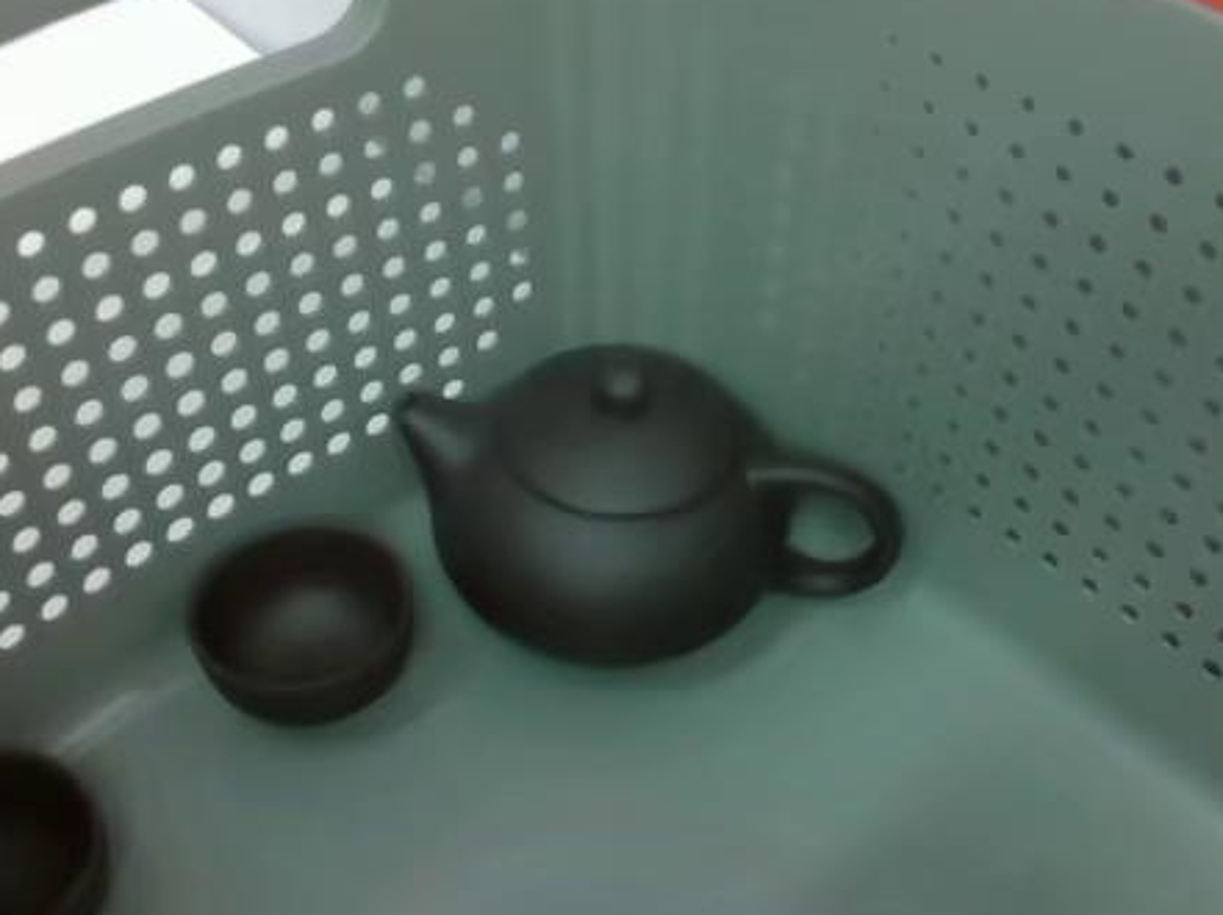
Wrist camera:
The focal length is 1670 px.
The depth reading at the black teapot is 360 mm.
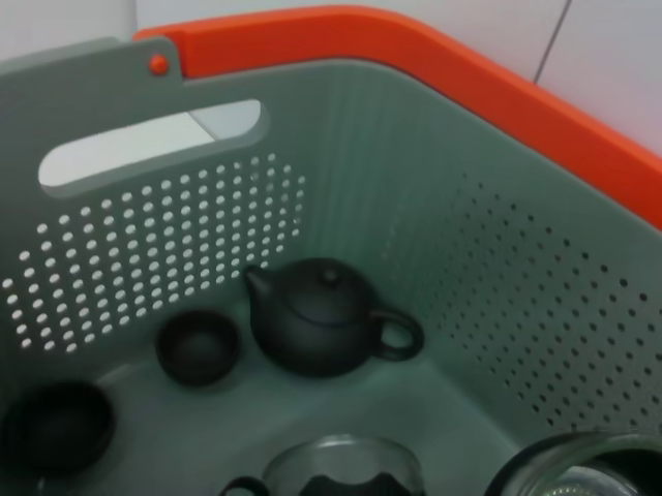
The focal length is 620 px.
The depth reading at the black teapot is 359 mm.
